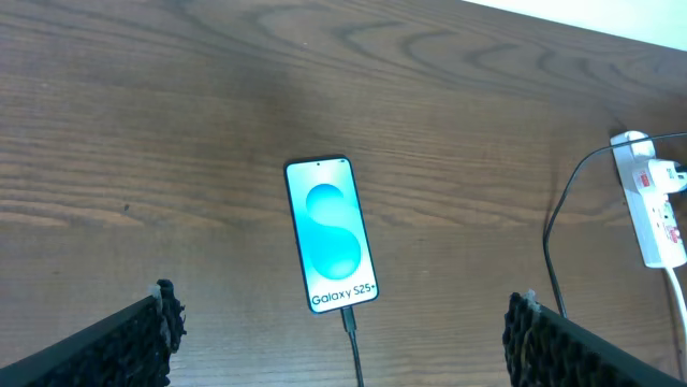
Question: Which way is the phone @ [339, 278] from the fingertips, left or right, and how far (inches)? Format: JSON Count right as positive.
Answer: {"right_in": -0.3}

